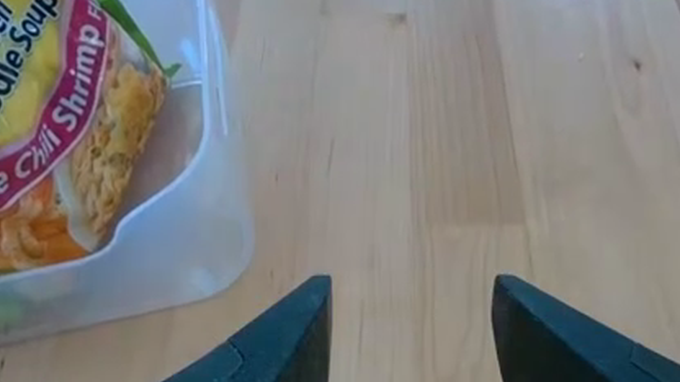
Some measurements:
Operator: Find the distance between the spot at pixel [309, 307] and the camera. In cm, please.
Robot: 8.8
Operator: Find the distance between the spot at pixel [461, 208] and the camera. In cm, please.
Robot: 22.2
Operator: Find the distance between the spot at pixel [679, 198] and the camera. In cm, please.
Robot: 21.3
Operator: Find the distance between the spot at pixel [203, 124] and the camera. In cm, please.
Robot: 26.3
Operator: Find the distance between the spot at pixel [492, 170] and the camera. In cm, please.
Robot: 23.0
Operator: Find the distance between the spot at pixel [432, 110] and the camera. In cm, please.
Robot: 25.1
